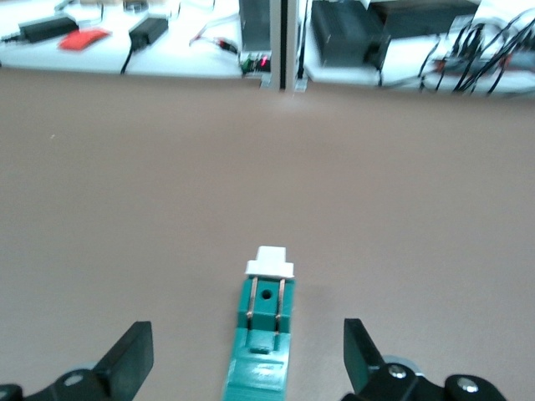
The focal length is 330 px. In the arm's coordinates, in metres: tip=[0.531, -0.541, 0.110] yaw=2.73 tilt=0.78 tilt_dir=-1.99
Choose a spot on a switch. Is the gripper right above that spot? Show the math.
Switch: at (263, 335)
Going straight down, the gripper lands at: (256, 365)
Offset right in the picture ≈ 0.005 m
Offset up in the picture ≈ 0.022 m
Picture right, in the arm's axes = (cos(yaw), sin(yaw)) = (cos(2.73), sin(2.73)) = (-0.916, 0.400)
Picture up, in the arm's axes = (-sin(yaw), cos(yaw)) = (-0.400, -0.916)
Move = offset right · picture right + offset up · picture up = 0.005 · (-0.916, 0.400) + 0.022 · (-0.400, -0.916) = (-0.013, -0.018) m
Target = tip + move = (0.531, -0.541) + (-0.013, -0.018) = (0.518, -0.559) m
Distance to move = √((-0.013)² + (-0.018)²) = 0.022 m
Lined up (within 0.02 m)? 0.022 ≥ 0.02, so no
